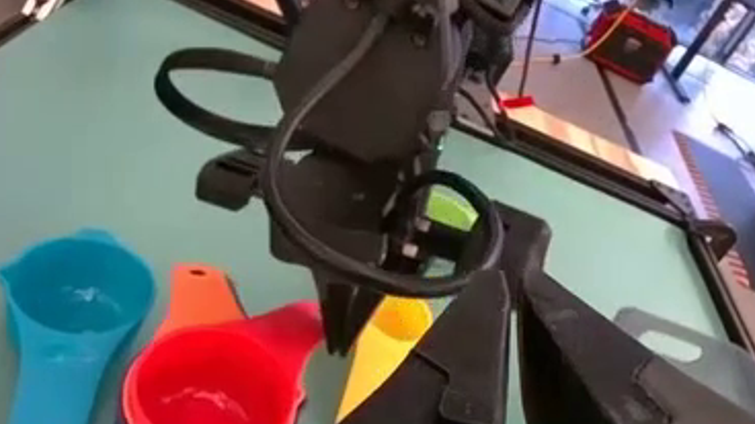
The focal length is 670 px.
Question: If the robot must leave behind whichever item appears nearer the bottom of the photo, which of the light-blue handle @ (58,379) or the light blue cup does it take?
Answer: the light blue cup

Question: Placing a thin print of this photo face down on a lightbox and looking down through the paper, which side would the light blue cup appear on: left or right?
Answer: right

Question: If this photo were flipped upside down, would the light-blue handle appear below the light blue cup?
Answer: no

